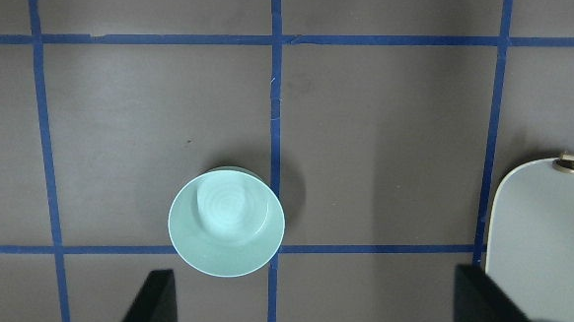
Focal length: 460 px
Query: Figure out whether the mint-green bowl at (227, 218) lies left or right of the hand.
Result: left
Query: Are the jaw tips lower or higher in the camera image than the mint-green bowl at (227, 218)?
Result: lower
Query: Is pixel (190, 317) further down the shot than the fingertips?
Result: yes
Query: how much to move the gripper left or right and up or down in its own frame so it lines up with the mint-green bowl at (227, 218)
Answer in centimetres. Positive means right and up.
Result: -7.1, -10.2
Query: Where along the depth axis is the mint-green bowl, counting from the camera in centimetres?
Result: 51.9
